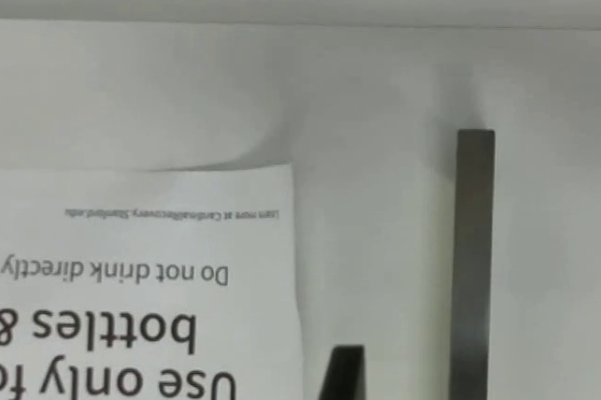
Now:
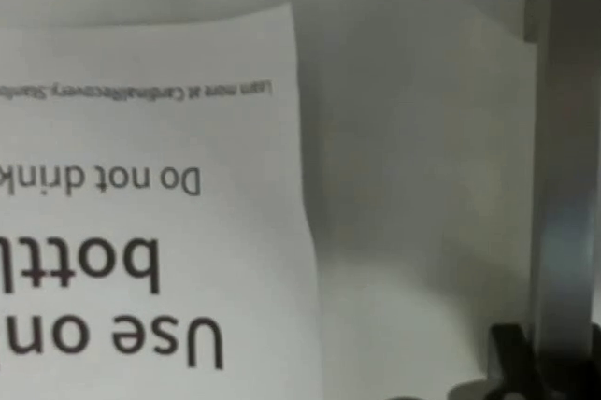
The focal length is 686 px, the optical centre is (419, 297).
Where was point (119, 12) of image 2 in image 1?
[179, 162]
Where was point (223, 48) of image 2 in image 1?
[247, 186]
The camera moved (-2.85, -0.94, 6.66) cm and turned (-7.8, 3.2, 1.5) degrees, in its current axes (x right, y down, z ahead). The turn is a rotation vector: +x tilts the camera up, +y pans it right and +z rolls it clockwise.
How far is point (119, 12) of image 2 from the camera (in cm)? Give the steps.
In image 1: (179, 162)
Lens distortion: small
Without the rotation = (179, 162) rotated by (7.8, -3.2, -1.5) degrees = (120, 65)
Parallax in y = 65 - 12 = 53 px
Pixels from centre = 65 - 297 = -232 px
Depth = (focal length * move down - pixels from centre * move ahead) / parallax = (686 * (-0.94) - (-232) * 6.66) / 53 = (-644.84 - (-1545.12)) / 53 = 900.28 / 53 = 17.0 cm
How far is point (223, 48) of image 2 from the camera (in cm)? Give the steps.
In image 1: (247, 186)
Lens distortion: small
Without the rotation = (247, 186) rotated by (7.8, -3.2, -1.5) degrees = (195, 90)
Parallax in y = 90 - 48 = 42 px
Pixels from centre = 90 - 297 = -207 px
Depth = (focal length * move down - pixels from centre * move ahead) / parallax = (686 * (-0.94) - (-207) * 6.66) / 42 = (-644.84 - (-1378.62)) / 42 = 733.78 / 42 = 17.5 cm
